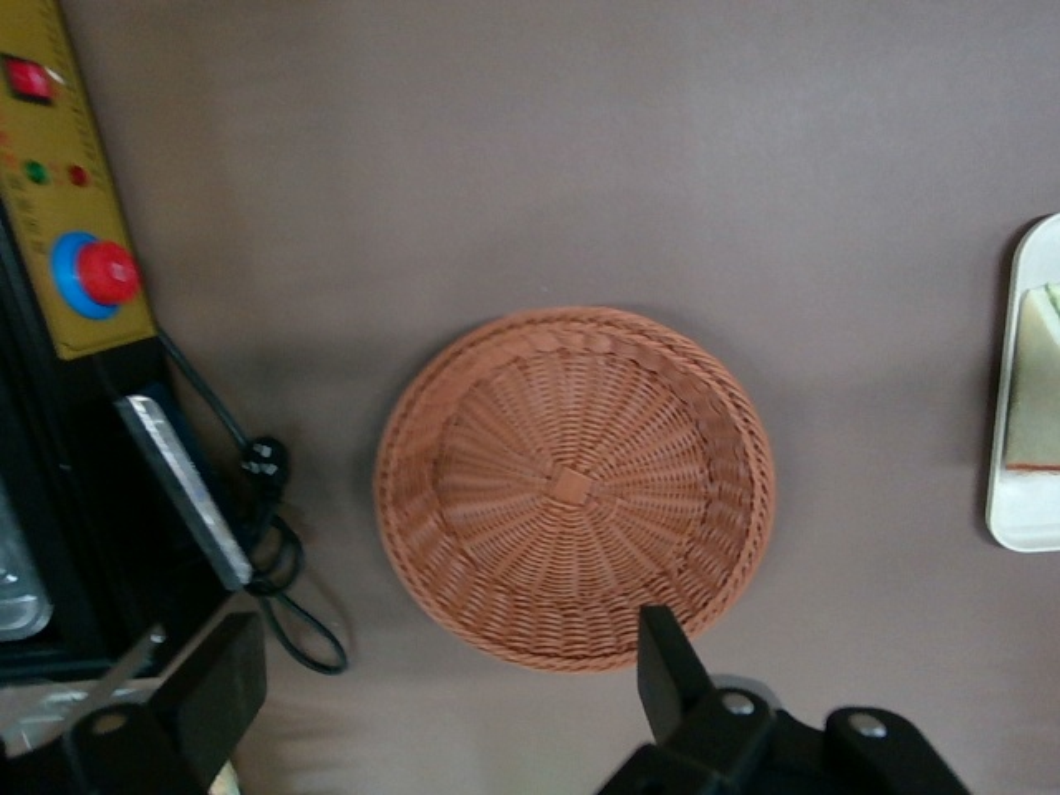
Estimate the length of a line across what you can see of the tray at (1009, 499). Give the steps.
Actual span ≈ 24.6 cm
Opposite edges: (1021, 240), (1021, 552)
Span in the image = 552 - 240 = 312 px
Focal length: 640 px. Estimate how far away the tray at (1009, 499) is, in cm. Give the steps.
Depth = focal length * actual span / span in the image = 640 * 24.6 / 312 = 50.5 cm
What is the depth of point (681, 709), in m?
0.114
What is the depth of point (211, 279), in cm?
48.9
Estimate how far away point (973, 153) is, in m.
0.439
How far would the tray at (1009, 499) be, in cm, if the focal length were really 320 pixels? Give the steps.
Depth = focal length * actual span / span in the image = 320 * 24.6 / 312 = 25.2 cm
